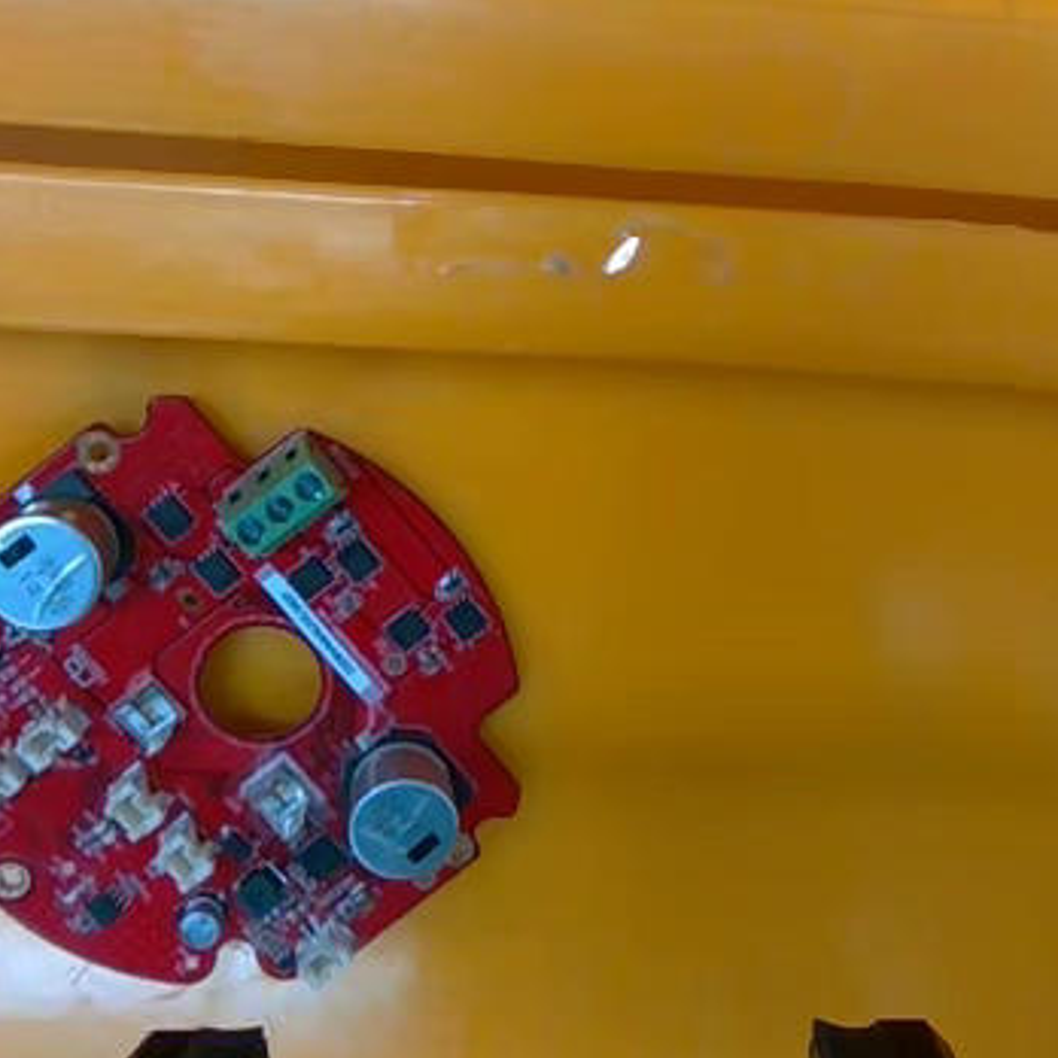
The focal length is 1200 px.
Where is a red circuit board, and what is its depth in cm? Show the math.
Position in the image: (92, 889)
Endpoints: (28, 478), (387, 927)
Span in the image = √((387 - 28)² + (927 - 478)²) = 575 px
Actual span ≈ 9.2 cm
Distance = focal length × actual span / span in the image = 1200 × 9.2 / 575 = 19.2 cm
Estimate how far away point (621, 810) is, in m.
0.20
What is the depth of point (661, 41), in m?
0.11
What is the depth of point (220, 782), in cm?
18.8
